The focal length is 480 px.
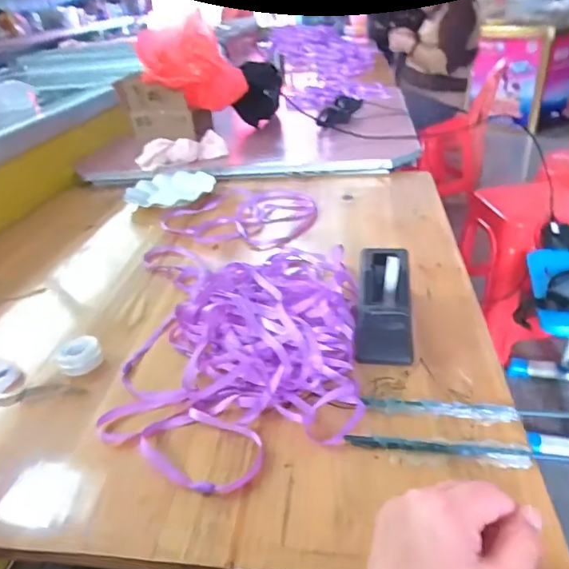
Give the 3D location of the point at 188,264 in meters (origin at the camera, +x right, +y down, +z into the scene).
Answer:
(-0.150, -0.030, 0.749)

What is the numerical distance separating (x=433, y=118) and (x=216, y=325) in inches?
84.42

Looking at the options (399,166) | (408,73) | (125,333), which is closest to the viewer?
(125,333)

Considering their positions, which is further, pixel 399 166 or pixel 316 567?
pixel 399 166

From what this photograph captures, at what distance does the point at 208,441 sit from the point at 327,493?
12.1cm

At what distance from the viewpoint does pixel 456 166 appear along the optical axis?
2.469 meters

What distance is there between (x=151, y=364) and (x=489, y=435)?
1.182 feet

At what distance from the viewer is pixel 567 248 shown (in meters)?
1.301

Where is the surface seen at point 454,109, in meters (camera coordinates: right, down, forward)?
(0.801, -0.824, 2.287)

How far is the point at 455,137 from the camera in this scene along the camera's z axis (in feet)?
7.829

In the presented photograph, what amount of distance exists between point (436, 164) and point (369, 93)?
105.9cm

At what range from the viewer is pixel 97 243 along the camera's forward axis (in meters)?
0.897

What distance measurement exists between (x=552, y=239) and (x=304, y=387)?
43.72 inches

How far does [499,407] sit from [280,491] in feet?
0.712

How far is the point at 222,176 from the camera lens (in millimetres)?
1093

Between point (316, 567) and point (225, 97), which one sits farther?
point (225, 97)

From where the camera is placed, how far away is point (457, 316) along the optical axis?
57.7 centimetres

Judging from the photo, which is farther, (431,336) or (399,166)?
(399,166)

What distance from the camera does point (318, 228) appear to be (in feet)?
2.749

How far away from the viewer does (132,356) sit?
1.853 ft

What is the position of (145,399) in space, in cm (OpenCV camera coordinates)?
(-14.8, 12.2, 51.1)

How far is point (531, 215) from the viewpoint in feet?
4.445

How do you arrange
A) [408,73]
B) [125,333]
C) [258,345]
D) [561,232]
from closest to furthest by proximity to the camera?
1. [258,345]
2. [125,333]
3. [561,232]
4. [408,73]
